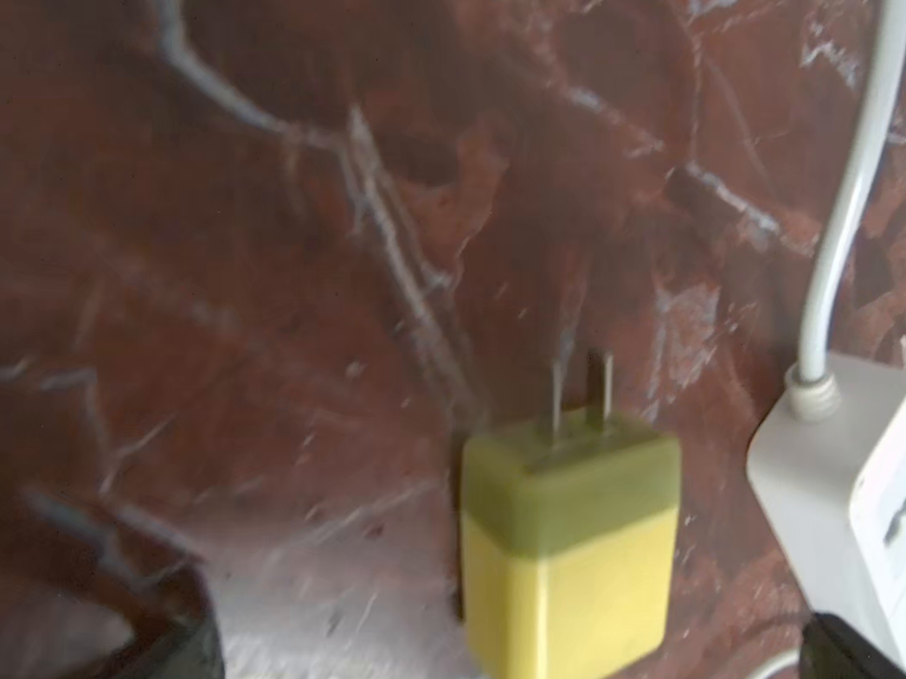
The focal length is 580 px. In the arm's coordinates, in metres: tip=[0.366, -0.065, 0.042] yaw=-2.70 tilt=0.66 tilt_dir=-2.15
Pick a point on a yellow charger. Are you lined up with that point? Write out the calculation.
Yellow charger: pixel (565, 565)
Spot straight below the gripper: (427, 560)
Gap right in the image ≈ 0.015 m
Gap up in the image ≈ 0.007 m
Image right, in the arm's axes = (cos(yaw), sin(yaw)) = (cos(-2.70), sin(-2.70)) = (-0.904, -0.427)
Image up, in the arm's axes = (-sin(yaw), cos(yaw)) = (0.427, -0.904)
Move = gap right · image right + gap up · image up = 0.015 · (-0.904, -0.427) + 0.007 · (0.427, -0.904) = (-0.011, -0.013) m
Target = tip + move = (0.366, -0.065) + (-0.011, -0.013) = (0.355, -0.078) m
Length of the move = √((-0.011)² + (-0.013)²) = 0.017 m
Lined up (within 0.02 m)? 0.017 < 0.02, so yes
